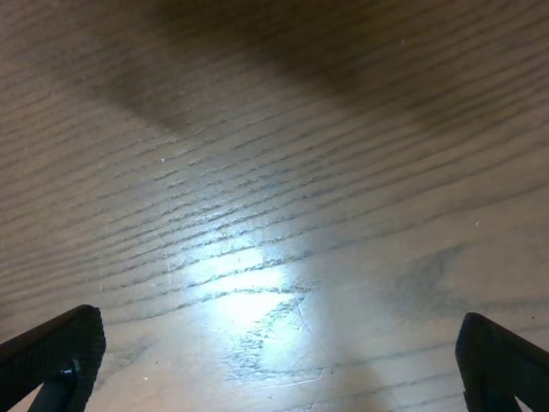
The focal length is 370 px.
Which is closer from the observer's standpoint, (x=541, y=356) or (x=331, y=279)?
(x=541, y=356)

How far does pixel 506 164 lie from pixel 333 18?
0.09 meters

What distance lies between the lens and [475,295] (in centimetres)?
17.8

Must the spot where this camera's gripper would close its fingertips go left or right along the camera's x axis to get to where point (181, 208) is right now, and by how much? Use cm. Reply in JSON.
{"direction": "left", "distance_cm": 4.1}

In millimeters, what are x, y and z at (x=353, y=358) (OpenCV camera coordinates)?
(41, 78, 190)

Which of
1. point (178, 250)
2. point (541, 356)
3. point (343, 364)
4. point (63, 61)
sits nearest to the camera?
point (541, 356)

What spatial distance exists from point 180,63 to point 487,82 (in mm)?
121

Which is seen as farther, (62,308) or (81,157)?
(62,308)

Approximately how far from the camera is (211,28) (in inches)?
5.46

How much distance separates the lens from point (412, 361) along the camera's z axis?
19.1cm

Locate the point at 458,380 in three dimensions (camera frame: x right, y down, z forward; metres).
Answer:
(0.097, 0.092, 0.195)

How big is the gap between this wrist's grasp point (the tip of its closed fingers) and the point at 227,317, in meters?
0.09

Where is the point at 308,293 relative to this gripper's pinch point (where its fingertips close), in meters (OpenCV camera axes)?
(0.016, 0.007, 0.082)

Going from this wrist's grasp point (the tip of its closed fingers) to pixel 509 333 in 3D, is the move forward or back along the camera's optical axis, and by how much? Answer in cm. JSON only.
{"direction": "back", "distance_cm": 1.7}

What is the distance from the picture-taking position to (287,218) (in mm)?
164

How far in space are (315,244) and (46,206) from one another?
0.12 meters

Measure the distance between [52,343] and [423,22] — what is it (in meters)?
0.15

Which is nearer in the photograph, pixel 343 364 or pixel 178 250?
pixel 178 250

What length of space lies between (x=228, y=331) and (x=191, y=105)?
10.9 centimetres

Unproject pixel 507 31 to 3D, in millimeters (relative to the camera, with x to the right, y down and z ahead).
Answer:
(88, -66, 139)

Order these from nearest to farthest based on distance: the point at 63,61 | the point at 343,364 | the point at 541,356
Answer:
1. the point at 541,356
2. the point at 63,61
3. the point at 343,364

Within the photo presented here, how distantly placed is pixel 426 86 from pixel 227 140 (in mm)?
82

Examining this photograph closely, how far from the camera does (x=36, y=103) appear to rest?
0.15 meters

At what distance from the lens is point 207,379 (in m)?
0.19

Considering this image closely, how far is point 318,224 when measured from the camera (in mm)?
165

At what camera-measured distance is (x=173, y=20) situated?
0.14 meters

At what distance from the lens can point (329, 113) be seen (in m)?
0.15
